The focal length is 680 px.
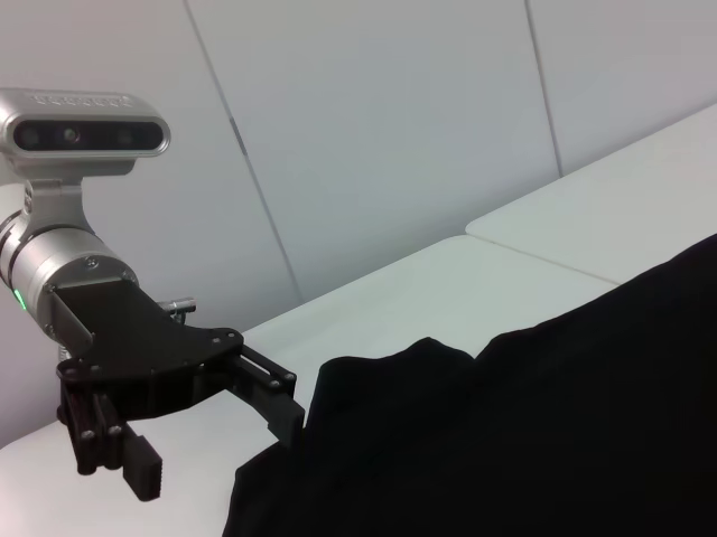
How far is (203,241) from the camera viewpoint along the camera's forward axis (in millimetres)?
806

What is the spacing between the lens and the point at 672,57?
927 millimetres

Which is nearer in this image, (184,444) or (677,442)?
(677,442)

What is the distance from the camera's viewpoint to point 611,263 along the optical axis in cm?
65.4

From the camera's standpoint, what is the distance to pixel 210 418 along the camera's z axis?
63.1cm

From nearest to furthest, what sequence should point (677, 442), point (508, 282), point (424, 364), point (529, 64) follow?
point (677, 442) < point (424, 364) < point (508, 282) < point (529, 64)

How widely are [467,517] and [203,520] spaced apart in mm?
200

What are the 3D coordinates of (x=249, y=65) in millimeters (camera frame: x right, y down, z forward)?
(-128, -228, 755)

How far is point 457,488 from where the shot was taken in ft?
1.45

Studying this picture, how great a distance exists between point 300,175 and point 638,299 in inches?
16.27

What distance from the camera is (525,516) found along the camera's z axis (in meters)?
0.40

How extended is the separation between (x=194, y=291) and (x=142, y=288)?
59mm

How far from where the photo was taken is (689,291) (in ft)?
1.84

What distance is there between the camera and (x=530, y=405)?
1.612ft

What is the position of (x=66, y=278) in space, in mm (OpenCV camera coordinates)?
(-164, 4, 376)

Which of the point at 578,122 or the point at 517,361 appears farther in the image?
the point at 578,122

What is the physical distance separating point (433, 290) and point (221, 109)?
0.31 metres

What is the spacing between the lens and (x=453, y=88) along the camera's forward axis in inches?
33.04

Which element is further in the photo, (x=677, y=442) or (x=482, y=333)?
(x=482, y=333)

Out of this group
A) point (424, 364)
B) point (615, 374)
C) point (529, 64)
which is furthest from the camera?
point (529, 64)

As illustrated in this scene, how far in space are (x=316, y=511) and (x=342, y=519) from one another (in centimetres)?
2.2

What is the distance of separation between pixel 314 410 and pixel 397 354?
96mm

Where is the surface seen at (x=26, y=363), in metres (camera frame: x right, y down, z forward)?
(-0.383, 0.104, 0.775)
